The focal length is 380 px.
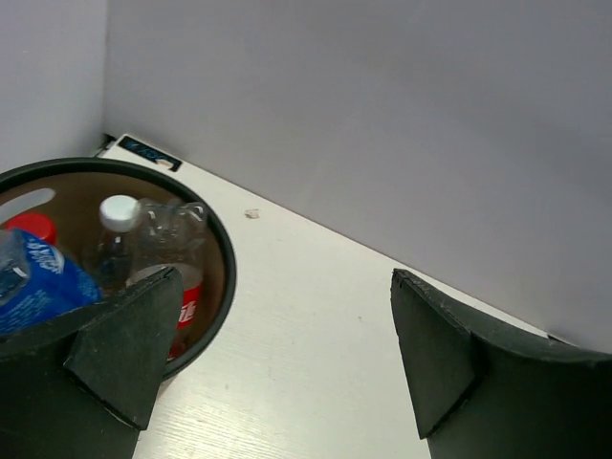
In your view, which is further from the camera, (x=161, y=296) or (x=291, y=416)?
(x=291, y=416)

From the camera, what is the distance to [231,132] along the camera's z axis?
2.063ft

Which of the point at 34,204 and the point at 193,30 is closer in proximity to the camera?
the point at 34,204

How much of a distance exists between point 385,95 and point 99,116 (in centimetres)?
47.5

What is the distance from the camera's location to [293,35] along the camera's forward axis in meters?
0.50

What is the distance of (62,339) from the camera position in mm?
77

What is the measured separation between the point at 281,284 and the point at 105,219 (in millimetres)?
369

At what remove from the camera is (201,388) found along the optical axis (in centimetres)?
47.2

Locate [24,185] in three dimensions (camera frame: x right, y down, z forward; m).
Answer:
(-0.205, -0.036, 0.278)

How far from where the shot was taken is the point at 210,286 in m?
0.31

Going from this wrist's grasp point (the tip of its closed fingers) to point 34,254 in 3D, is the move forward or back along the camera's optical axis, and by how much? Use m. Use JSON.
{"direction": "forward", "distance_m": 0.078}

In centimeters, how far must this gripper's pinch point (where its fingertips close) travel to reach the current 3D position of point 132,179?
23.3

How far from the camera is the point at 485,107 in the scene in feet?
1.71

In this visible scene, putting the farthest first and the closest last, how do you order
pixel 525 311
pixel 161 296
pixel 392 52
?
pixel 525 311
pixel 392 52
pixel 161 296

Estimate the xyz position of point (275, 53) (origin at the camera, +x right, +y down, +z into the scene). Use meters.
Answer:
(-0.032, -0.252, 0.523)

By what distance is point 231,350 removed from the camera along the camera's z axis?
51.9 centimetres

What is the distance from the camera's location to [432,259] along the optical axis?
0.75 metres

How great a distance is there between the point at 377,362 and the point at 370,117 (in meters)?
0.39

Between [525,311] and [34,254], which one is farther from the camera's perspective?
[525,311]

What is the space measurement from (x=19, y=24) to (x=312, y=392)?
21.86 inches

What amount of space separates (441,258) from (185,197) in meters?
0.57

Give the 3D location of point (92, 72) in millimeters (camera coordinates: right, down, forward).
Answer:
(-307, -239, 552)

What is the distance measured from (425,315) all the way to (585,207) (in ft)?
2.17

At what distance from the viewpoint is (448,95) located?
52.0 centimetres

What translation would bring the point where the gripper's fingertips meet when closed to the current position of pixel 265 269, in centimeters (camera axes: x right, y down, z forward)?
(-5.0, 4.3, 47.5)

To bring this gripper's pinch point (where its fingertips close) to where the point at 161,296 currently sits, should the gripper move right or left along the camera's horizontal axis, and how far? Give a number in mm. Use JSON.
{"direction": "left", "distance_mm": 41}

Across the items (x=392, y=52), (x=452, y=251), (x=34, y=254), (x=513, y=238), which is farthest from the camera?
(x=452, y=251)
